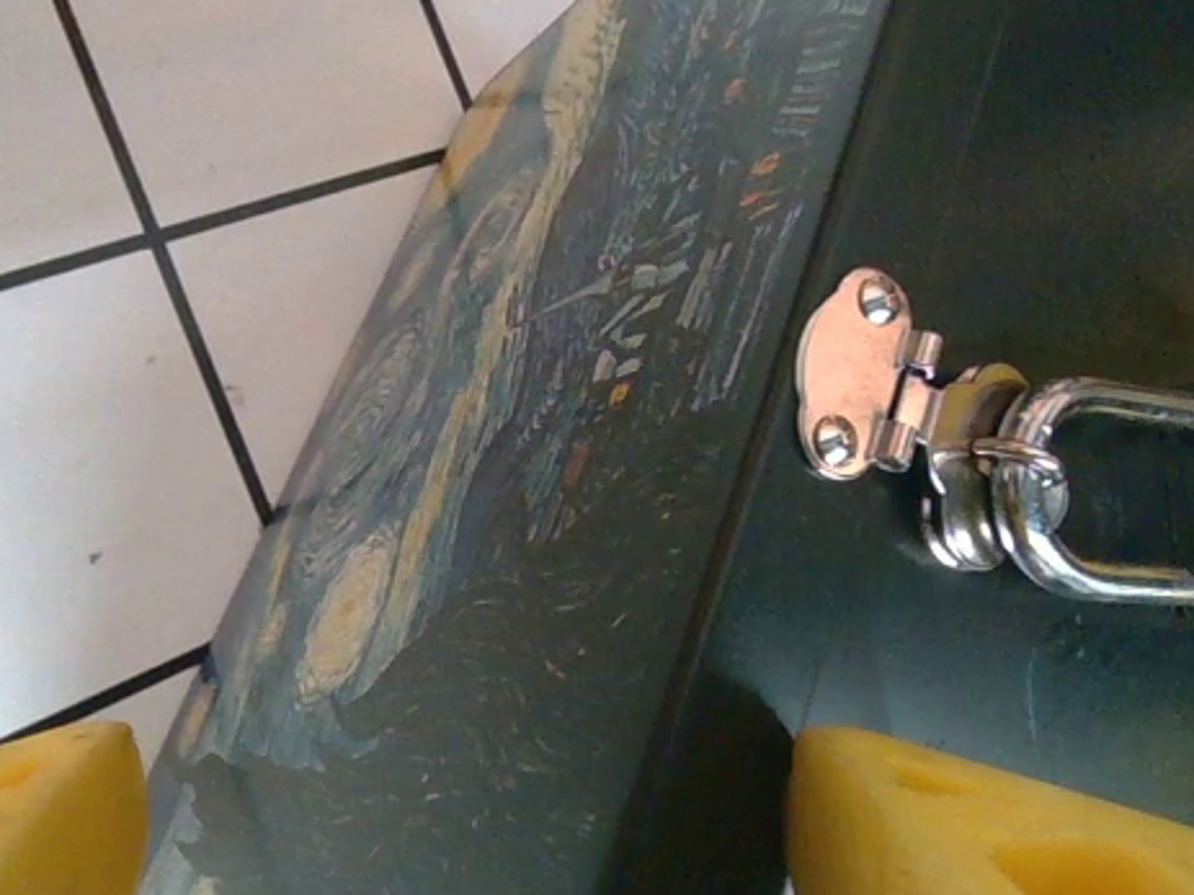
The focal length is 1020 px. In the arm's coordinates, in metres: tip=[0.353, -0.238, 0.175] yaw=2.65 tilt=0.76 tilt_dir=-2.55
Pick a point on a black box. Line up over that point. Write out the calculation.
Black box: pixel (607, 555)
Going straight down, the gripper lands at: (171, 671)
Offset right in the image ≈ 0.020 m
Offset up in the image ≈ 0.021 m
Image right, in the arm's axes = (cos(yaw), sin(yaw)) = (cos(2.65), sin(2.65)) = (-0.882, 0.472)
Image up, in the arm's axes = (-sin(yaw), cos(yaw)) = (-0.472, -0.882)
Move = offset right * image right + offset up * image up = 0.020 * (-0.882, 0.472) + 0.021 * (-0.472, -0.882) = (-0.028, -0.009) m
Goal = tip + move = (0.353, -0.238) + (-0.028, -0.009) = (0.325, -0.247) m
Length of the move = sqrt((-0.028)^2 + (-0.009)^2) = 0.029 m
Lined up to begin with (within 0.02 m)? 0.029 >= 0.02, so no
